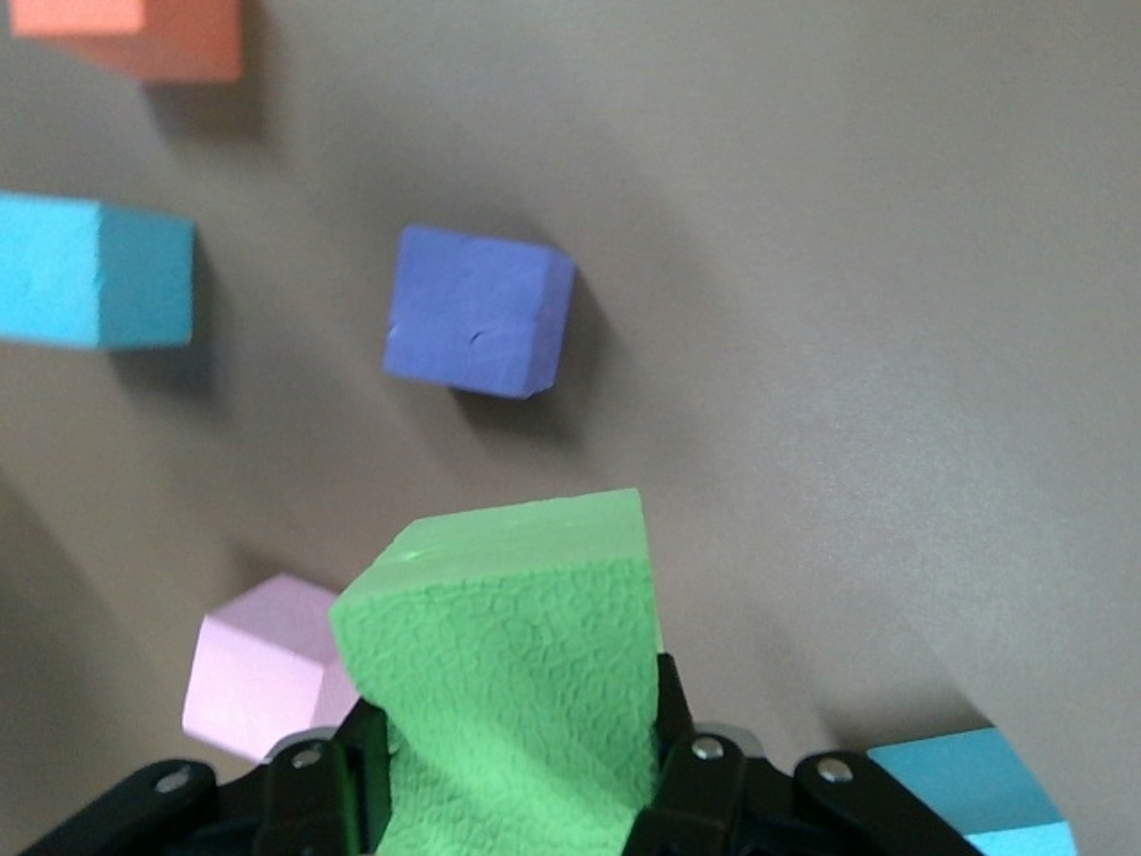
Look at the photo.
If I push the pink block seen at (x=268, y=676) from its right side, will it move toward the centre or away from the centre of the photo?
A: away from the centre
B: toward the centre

A: away from the centre

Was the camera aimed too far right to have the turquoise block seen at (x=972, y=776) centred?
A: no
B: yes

A: no

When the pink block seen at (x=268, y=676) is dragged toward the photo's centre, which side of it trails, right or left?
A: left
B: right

A: left

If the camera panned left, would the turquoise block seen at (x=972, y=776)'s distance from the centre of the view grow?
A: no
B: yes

B: yes

